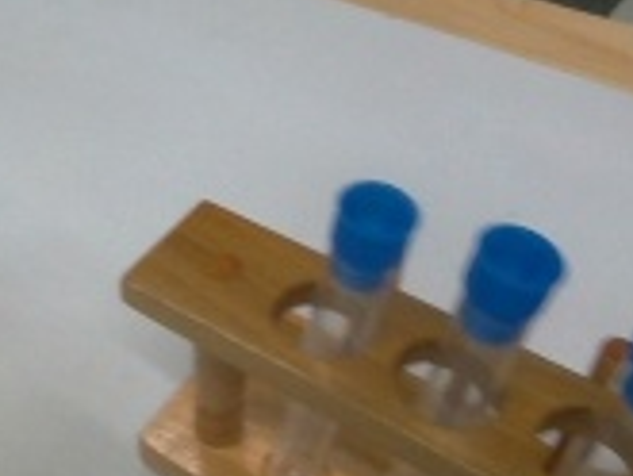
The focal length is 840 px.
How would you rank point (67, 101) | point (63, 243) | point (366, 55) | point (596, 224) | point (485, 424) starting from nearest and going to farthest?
1. point (485, 424)
2. point (63, 243)
3. point (596, 224)
4. point (67, 101)
5. point (366, 55)

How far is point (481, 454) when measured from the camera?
173mm

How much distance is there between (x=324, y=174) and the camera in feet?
1.176

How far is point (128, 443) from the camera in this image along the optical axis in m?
0.263

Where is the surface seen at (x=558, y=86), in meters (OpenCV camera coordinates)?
(0.112, -0.073, 0.413)

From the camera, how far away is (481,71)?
1.372ft

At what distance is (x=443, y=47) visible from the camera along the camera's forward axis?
1.416 ft

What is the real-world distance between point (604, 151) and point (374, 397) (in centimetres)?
23.9

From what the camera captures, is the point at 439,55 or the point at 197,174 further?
the point at 439,55

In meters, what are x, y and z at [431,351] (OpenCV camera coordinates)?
(0.024, 0.024, 0.193)

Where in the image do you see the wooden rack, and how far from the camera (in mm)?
[431,428], 177 mm

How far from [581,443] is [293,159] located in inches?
8.26

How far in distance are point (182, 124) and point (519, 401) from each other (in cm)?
23.5

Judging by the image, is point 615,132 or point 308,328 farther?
point 615,132

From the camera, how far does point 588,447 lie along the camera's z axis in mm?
175

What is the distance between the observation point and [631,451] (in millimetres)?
167

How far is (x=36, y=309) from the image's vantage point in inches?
11.65

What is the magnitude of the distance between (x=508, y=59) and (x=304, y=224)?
0.157 meters
